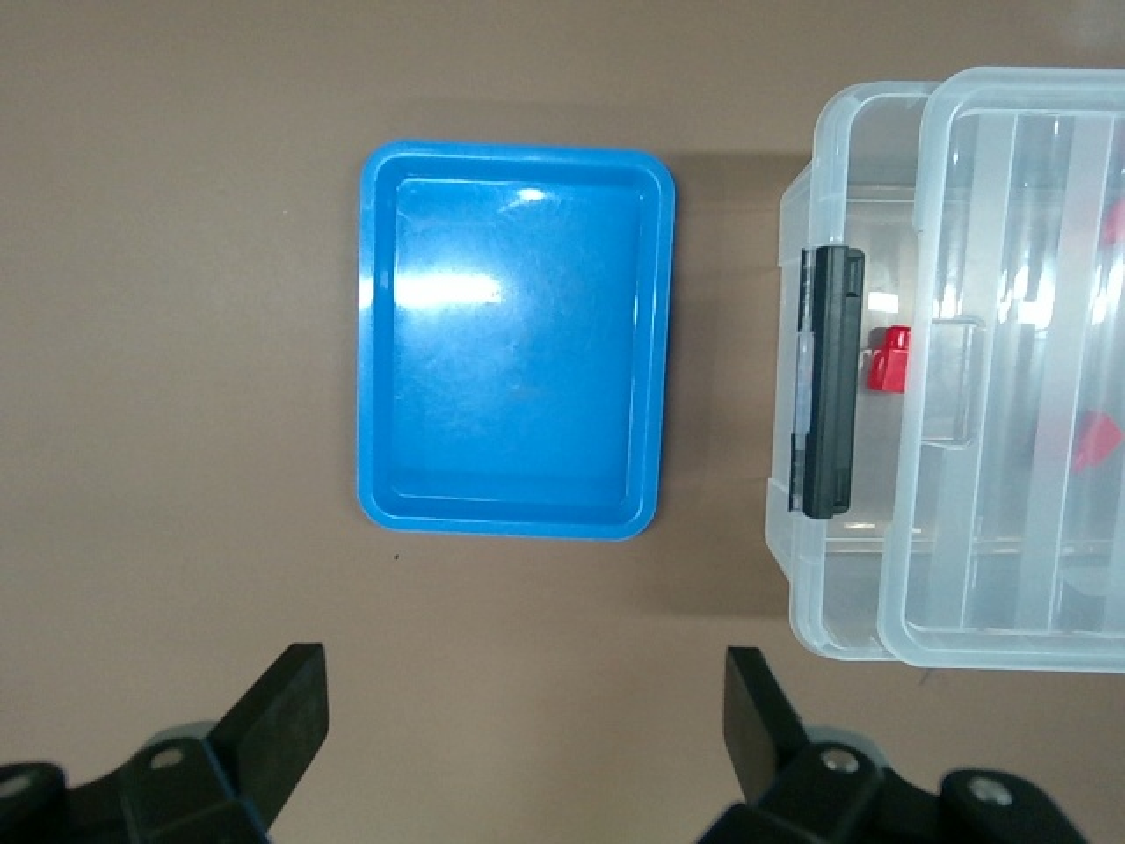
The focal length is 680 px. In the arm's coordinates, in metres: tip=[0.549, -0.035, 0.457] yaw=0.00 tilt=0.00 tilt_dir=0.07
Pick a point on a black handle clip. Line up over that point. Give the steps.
Black handle clip: at (830, 380)
Where the gripper would land: (555, 453)
Error right in the image ~ 0.182 m
Error up in the image ~ 0.066 m
Image right, in the arm's axes = (cos(yaw), sin(yaw)) = (cos(0.00), sin(0.00)) = (1.000, 0.000)
Image up, in the arm's axes = (-sin(yaw), cos(yaw)) = (0.000, 1.000)
Move = error right * image right + error up * image up = 0.182 * (1.000, 0.000) + 0.066 * (0.000, 1.000) = (0.182, 0.066) m
New position = tip + move = (0.549, -0.035) + (0.182, 0.066) = (0.731, 0.031) m
Length of the move = sqrt(0.182**2 + 0.066**2) = 0.194 m
Lined up already (within 0.02 m)? 0.194 >= 0.02, so no
